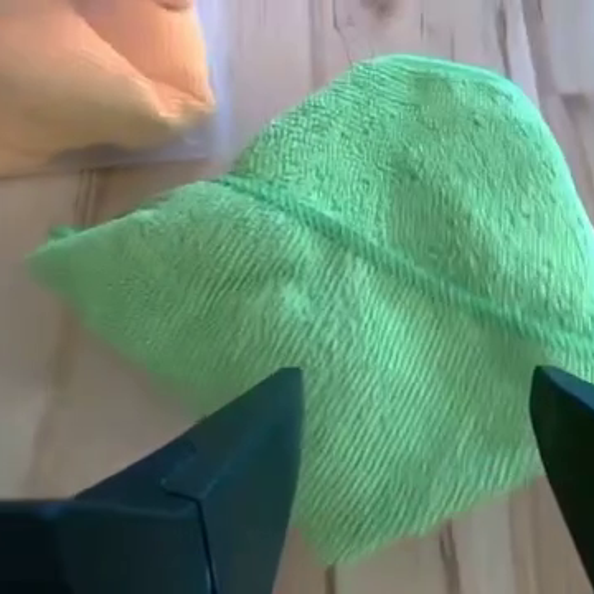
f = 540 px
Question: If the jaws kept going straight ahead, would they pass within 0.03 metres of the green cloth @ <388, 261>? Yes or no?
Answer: yes

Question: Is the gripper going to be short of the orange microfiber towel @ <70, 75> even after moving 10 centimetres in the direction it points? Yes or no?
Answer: no

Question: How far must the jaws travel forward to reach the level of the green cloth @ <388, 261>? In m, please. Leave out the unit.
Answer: 0.047

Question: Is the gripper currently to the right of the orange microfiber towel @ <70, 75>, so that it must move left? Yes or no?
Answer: yes

